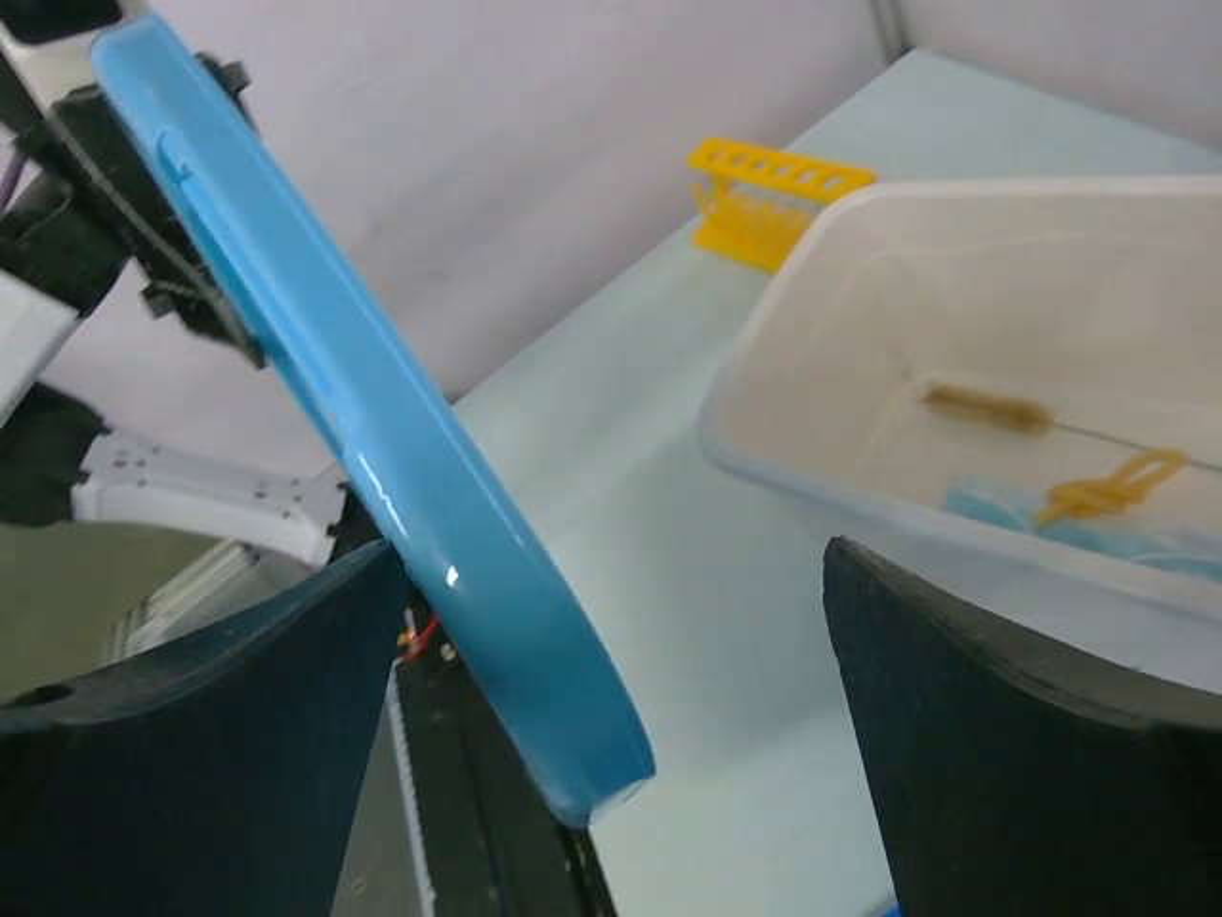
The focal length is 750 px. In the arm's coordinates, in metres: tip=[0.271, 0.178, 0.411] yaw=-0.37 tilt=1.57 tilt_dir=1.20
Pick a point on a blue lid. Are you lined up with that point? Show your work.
Blue lid: pixel (426, 486)
Where the gripper would land if lowered vertically: (940, 879)
Error right in the picture ≈ -0.019 m
Error up in the picture ≈ -0.001 m
Picture right, in the arm's axes = (cos(yaw), sin(yaw)) = (cos(-0.37), sin(-0.37)) = (0.932, -0.362)
Picture up, in the arm's axes = (-sin(yaw), cos(yaw)) = (0.362, 0.932)
Move = error right · picture right + error up · picture up = -0.019 · (0.932, -0.362) + (-0.001) · (0.362, 0.932) = (-0.018, 0.006) m
Target = tip + move = (0.271, 0.178) + (-0.018, 0.006) = (0.253, 0.184) m
Distance to move = √((-0.018)² + 0.006²) = 0.019 m
Lined up (within 0.02 m)? 0.019 < 0.02, so yes
